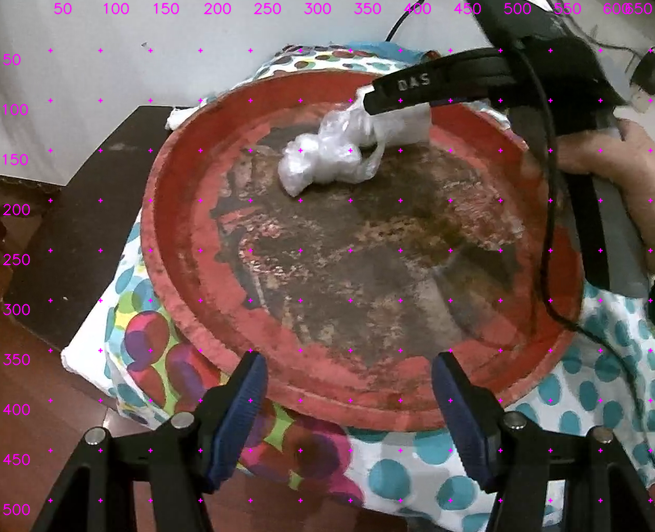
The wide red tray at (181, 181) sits 22 cm from the camera.
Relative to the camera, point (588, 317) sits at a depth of 20 cm.
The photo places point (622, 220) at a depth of 11 cm.
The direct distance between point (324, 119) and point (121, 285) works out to 19 cm.
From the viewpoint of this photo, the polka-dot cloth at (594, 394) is 17 cm away.
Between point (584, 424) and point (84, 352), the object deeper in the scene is point (84, 352).
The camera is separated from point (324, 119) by 23 cm.
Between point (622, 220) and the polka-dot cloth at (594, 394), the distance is 15 cm.
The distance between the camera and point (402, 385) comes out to 17 cm.
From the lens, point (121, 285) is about 19 cm away.
